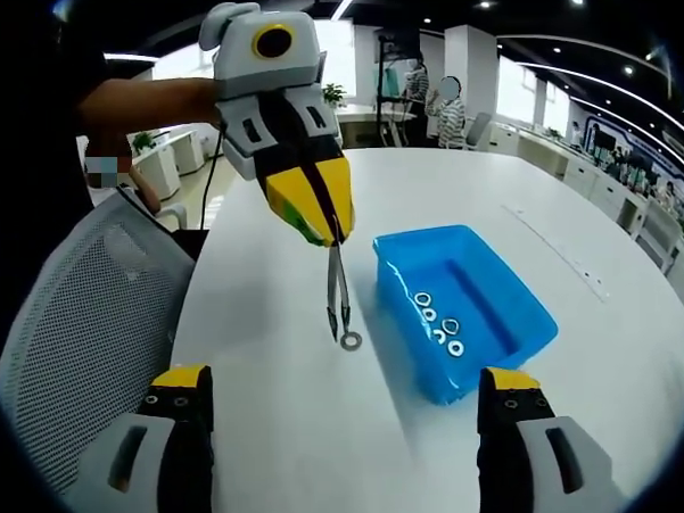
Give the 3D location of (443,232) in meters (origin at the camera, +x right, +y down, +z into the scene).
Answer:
(0.115, -0.028, 0.255)

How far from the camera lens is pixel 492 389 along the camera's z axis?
2.90 inches

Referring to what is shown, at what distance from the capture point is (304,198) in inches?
4.79

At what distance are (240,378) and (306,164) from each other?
17.8 cm

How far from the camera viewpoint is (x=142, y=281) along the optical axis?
0.702 feet

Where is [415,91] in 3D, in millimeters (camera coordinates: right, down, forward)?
(623, -1430, 1646)

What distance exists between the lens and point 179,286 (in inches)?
10.68

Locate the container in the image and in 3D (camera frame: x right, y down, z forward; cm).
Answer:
[501, 309], at (16.3, 5.4, 20.3)

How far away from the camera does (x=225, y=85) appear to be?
0.385ft

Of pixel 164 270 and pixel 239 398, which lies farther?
pixel 164 270

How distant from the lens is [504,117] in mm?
3410

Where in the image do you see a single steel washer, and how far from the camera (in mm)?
[349,341], 207 mm

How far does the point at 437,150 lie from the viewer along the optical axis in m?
0.755

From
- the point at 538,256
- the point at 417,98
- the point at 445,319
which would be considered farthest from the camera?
the point at 417,98

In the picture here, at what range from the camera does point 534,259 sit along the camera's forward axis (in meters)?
0.282

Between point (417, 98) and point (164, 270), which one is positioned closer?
point (164, 270)

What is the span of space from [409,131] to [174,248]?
2402 mm

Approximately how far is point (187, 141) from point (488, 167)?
13.175ft

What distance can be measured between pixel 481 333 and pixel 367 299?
12.4 cm
